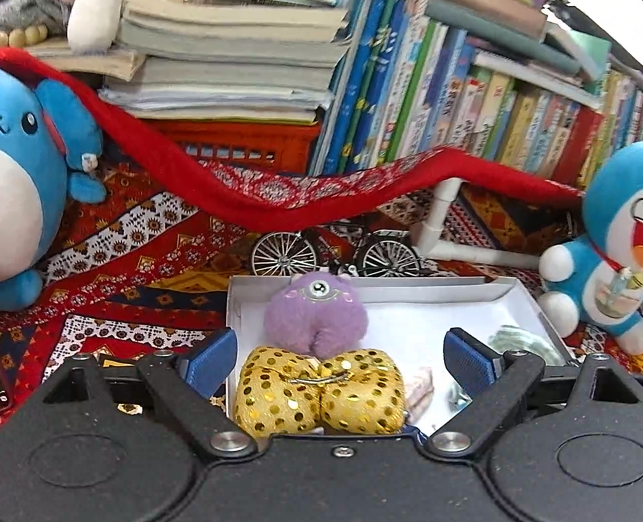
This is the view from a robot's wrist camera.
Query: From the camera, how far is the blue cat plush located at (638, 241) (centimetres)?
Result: Approximately 28 cm.
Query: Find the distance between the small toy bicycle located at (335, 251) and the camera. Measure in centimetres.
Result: Approximately 38 cm.
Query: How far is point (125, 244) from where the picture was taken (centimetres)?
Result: Approximately 34 cm.
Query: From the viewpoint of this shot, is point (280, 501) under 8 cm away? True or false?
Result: True.
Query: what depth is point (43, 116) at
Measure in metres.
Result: Approximately 0.23 m.
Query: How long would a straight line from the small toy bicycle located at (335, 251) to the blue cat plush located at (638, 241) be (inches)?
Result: Approximately 13 in.
